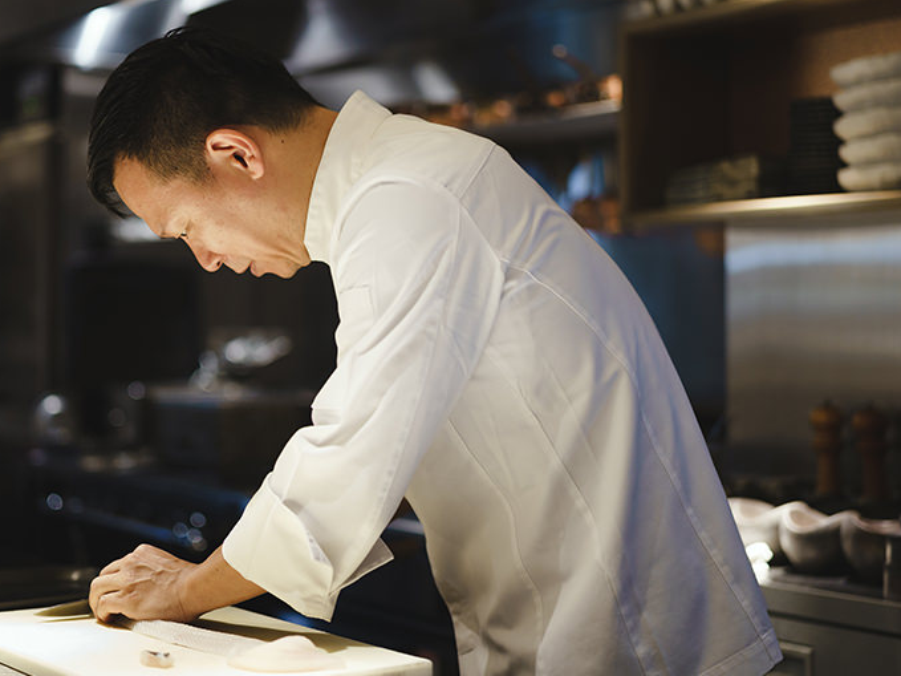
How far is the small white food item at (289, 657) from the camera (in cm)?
120.2
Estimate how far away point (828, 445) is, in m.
2.541
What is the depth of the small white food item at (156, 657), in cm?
120.8
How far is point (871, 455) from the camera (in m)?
2.477
